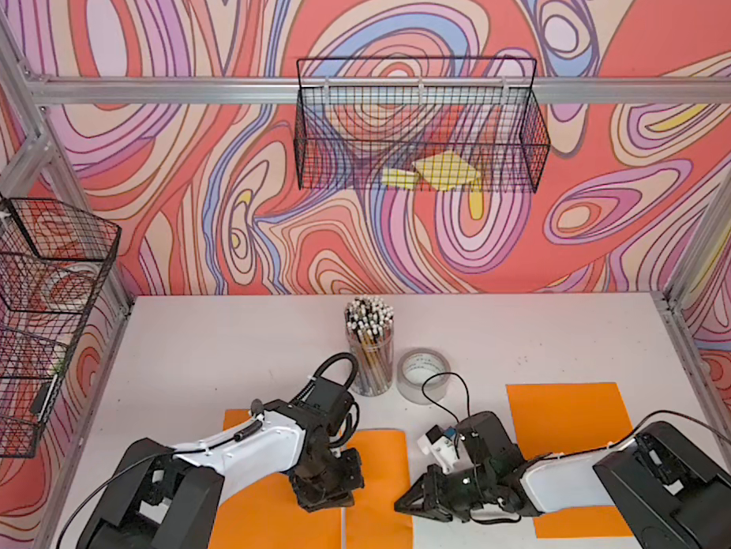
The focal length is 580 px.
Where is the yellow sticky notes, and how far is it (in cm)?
(445, 168), 93.3 cm
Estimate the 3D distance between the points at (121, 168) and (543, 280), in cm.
86.5
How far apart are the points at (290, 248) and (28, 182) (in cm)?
46.8
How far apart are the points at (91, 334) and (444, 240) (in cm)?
73.0
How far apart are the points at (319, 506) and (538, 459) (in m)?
0.318
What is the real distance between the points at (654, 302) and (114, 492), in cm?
112.3
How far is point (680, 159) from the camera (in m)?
1.038
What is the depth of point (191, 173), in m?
1.050
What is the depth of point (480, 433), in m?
0.798
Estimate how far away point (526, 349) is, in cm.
112.5
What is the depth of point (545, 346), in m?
1.151
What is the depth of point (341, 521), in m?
0.914
